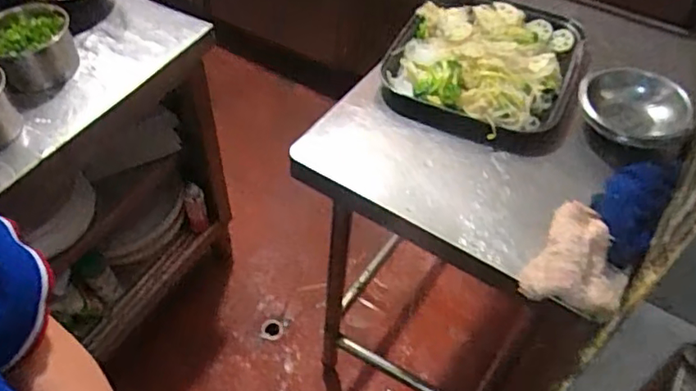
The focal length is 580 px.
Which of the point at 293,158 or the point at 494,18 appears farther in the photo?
the point at 494,18

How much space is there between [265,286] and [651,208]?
112.7 cm

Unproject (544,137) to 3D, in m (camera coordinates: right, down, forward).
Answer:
(0.312, -0.093, 0.935)

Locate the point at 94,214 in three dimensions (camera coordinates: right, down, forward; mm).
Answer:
(-593, 44, 1324)

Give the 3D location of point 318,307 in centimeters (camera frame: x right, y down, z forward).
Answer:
(-8.5, 31.6, 163.0)

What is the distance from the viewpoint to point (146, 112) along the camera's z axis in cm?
121.6

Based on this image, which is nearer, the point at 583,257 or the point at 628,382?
the point at 583,257

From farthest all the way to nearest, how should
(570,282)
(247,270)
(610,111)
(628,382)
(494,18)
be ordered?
(247,270) > (494,18) > (610,111) > (628,382) > (570,282)

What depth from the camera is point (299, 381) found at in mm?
1491

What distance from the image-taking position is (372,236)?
66.96 inches

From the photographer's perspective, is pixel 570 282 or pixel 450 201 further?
pixel 450 201

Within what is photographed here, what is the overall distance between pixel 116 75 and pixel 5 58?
194 mm

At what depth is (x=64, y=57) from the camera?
109.3 cm

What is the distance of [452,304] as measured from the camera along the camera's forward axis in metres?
1.691

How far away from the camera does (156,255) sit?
1.512m

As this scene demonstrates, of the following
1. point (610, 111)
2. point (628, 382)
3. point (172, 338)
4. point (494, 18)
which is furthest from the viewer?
point (172, 338)

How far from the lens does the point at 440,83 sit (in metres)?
0.985

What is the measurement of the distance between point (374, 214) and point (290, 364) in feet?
2.652

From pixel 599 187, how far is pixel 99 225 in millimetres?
1075

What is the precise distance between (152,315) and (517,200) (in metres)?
1.089

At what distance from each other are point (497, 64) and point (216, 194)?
857 millimetres

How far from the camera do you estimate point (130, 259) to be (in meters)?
1.456

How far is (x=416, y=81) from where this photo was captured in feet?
3.270
